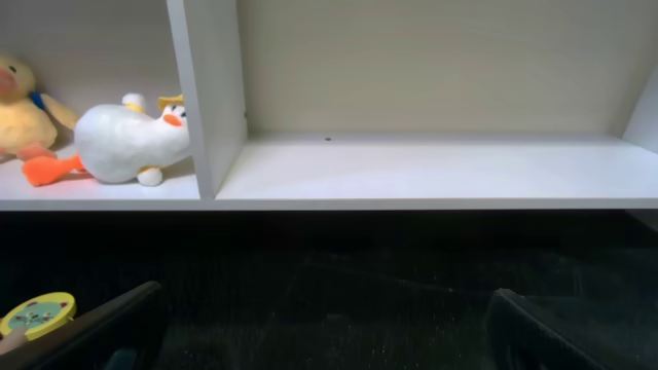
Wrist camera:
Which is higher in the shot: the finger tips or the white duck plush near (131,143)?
the white duck plush near (131,143)
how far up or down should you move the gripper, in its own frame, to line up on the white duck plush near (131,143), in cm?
4 down
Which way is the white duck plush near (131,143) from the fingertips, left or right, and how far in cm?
19 left
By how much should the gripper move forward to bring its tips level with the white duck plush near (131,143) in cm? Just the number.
22
